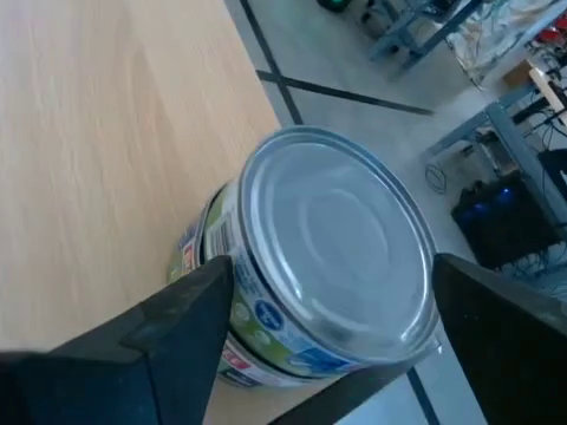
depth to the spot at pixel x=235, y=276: 10.9cm.
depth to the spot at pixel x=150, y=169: 17.2cm.
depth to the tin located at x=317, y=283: 10.5cm.
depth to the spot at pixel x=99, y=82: 17.9cm.
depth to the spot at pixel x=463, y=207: 243.1cm.
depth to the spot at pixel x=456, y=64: 394.8cm.
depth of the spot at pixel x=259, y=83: 25.1cm.
